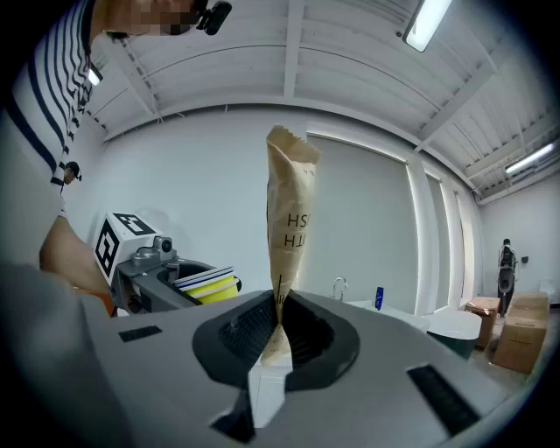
> How far back from the lens is the tan paper packet at (289, 235)?
8.0 centimetres
> Let me check the distance from the surface at (176, 171) to the tan paper packet at (289, 235).
146.1 centimetres
> What depth does the camera see the surface at (295, 203) at?
7.6 centimetres
